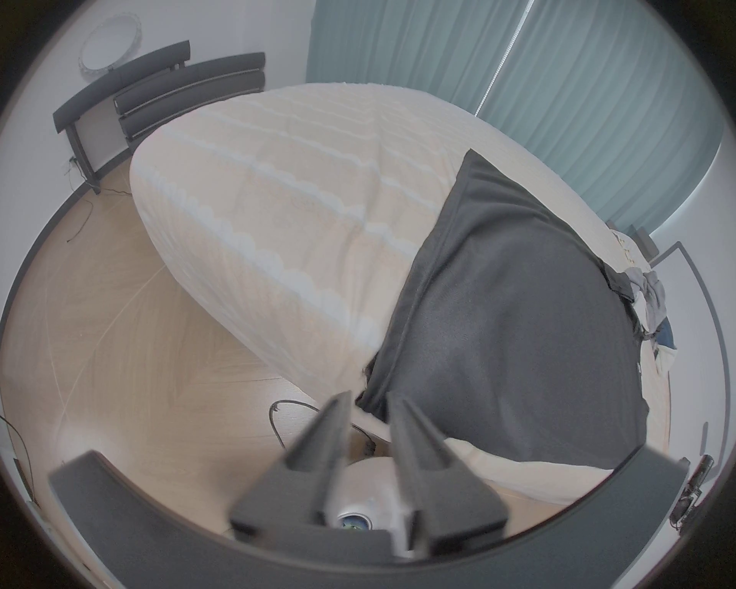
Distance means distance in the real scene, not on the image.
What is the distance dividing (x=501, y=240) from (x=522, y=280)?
1.97 inches

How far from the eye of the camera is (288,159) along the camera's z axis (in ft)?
0.591

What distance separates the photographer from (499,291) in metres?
0.153

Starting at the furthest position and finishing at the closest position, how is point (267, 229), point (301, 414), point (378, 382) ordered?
point (301, 414)
point (267, 229)
point (378, 382)

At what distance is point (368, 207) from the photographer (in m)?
0.167

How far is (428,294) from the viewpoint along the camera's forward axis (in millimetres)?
137

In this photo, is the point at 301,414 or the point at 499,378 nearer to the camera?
the point at 499,378

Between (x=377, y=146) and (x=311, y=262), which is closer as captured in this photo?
(x=311, y=262)

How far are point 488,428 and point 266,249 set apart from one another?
201 millimetres

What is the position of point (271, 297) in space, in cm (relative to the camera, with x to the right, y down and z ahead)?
(-6.4, 0.2, 12.5)

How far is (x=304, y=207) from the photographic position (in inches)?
5.97

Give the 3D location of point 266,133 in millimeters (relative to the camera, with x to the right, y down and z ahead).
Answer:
(-134, -215, 202)

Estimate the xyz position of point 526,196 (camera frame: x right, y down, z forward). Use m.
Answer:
(0.291, -0.179, 0.280)

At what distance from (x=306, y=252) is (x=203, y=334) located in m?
0.521

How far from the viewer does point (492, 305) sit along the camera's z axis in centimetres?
14.5

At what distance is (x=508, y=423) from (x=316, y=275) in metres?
0.173

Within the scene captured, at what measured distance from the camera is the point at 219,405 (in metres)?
0.379

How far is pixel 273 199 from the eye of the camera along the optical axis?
14.9 centimetres

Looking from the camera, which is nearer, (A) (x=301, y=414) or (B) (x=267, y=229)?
(B) (x=267, y=229)

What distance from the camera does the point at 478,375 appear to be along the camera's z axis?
0.387 feet

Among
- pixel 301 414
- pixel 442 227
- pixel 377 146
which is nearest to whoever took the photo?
pixel 442 227

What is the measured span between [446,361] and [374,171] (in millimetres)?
199

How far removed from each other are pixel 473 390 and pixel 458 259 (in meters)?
0.103
